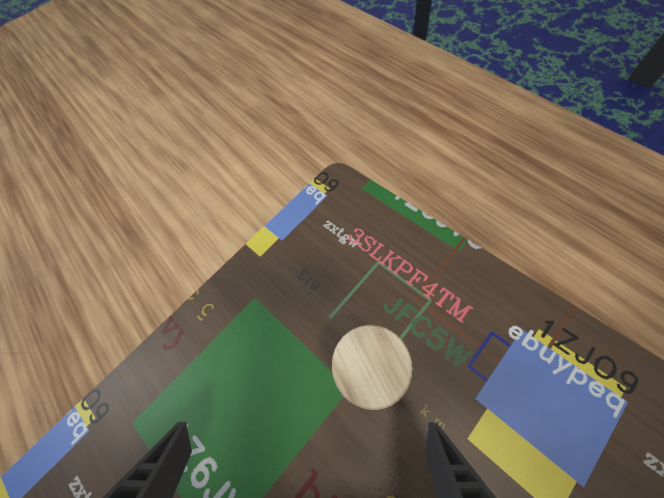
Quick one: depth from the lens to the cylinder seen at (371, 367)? 0.123 meters
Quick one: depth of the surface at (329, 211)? 0.228 meters
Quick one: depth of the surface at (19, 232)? 0.254 meters
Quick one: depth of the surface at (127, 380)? 0.193 meters
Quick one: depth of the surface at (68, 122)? 0.308 meters
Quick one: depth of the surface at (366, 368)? 0.123 meters
